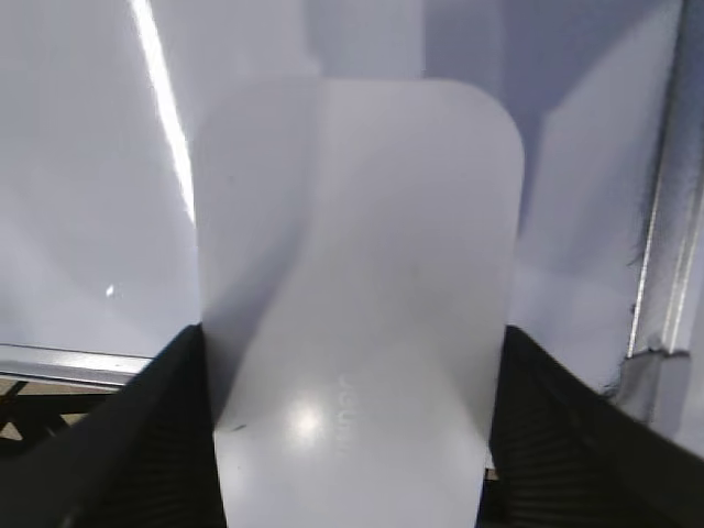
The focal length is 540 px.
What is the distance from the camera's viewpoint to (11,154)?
0.216 metres

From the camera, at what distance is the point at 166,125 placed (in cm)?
19.3

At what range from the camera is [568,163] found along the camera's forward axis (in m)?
0.166

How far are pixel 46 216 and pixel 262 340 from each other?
16.6 centimetres

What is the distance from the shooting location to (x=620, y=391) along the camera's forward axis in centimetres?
19.9

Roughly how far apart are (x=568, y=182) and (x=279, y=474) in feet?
0.391

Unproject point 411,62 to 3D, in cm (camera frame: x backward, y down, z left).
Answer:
(-16.2, -5.4, -1.7)

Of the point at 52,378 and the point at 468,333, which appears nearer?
the point at 468,333

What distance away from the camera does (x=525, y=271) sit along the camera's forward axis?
188 mm

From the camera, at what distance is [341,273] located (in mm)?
103

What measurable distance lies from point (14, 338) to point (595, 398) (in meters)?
0.281

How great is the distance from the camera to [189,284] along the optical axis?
22.9 cm

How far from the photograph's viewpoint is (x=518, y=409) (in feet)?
0.317

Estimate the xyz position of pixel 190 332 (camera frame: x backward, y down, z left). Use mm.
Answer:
(-109, 18, 33)

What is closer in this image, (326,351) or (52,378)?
(326,351)

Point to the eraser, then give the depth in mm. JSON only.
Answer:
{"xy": [358, 298], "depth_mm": 104}

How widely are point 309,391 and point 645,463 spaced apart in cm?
6.3

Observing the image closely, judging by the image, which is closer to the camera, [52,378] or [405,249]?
[405,249]
